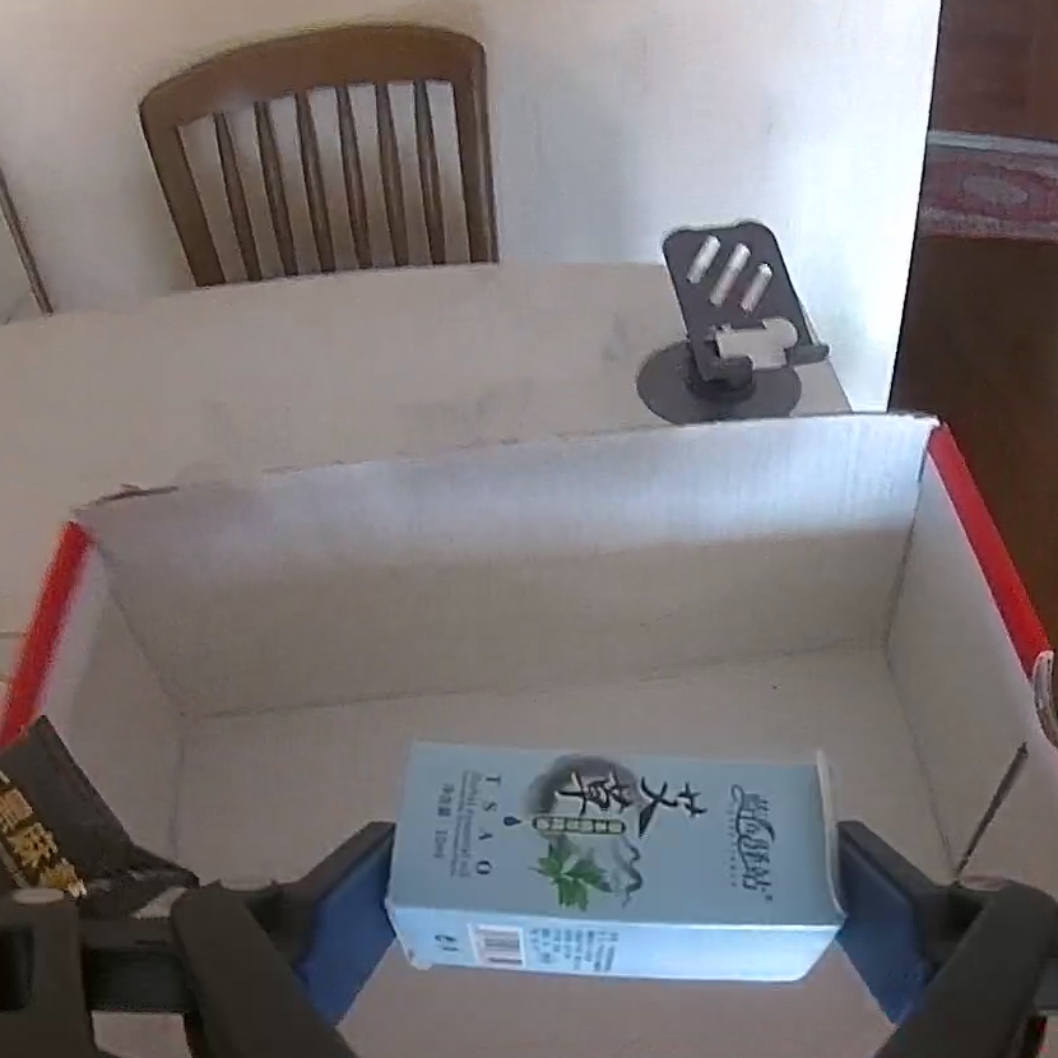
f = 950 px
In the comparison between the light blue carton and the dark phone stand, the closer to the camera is the light blue carton.
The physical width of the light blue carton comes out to 29mm.
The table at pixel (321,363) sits 465mm from the camera.
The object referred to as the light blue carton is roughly 56mm long.
